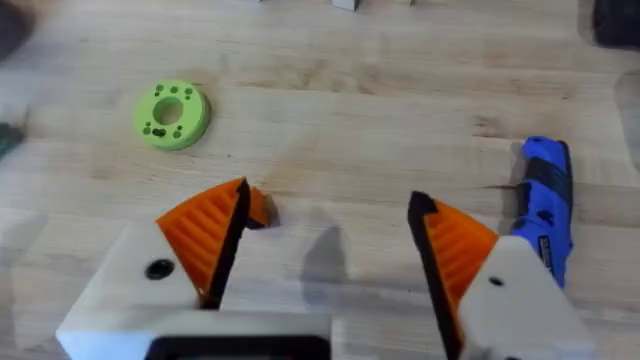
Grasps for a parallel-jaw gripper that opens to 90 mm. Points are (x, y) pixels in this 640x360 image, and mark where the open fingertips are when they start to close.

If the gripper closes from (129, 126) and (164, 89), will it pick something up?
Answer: No

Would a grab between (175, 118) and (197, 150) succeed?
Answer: Yes

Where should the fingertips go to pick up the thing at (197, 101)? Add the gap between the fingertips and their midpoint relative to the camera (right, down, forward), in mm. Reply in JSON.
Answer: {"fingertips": [[151, 152], [170, 117]], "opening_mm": 49, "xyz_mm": [-200, -50, 448]}

